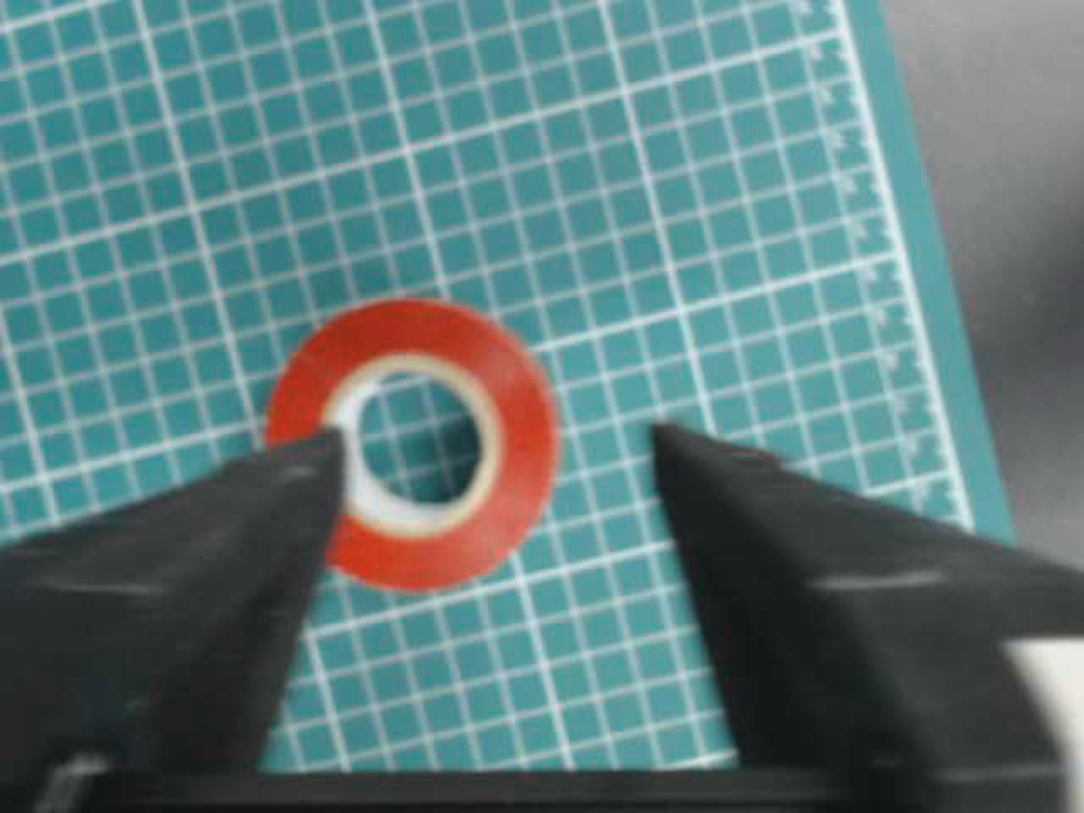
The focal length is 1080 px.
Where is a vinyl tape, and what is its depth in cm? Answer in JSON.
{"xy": [400, 542], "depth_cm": 22.4}
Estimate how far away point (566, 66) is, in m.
0.23
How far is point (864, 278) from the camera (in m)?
0.23
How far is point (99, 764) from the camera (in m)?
0.09
